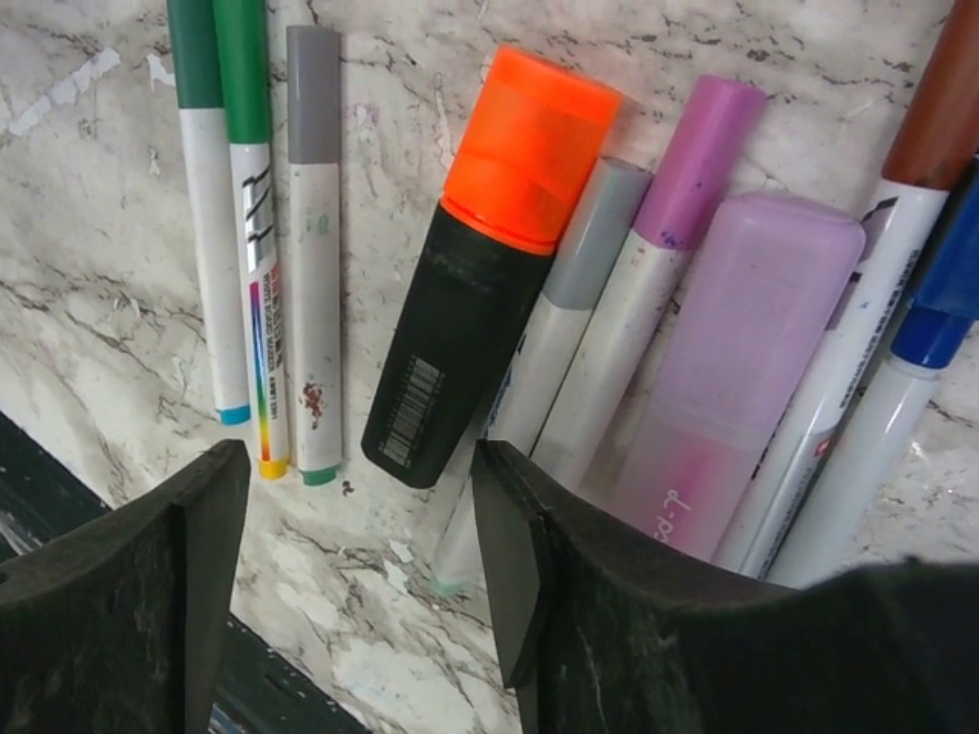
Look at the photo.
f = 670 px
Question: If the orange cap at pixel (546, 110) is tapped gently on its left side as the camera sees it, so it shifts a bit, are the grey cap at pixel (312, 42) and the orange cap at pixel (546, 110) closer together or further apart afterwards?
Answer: Further apart

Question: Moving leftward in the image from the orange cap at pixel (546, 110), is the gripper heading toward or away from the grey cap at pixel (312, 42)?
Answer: Toward

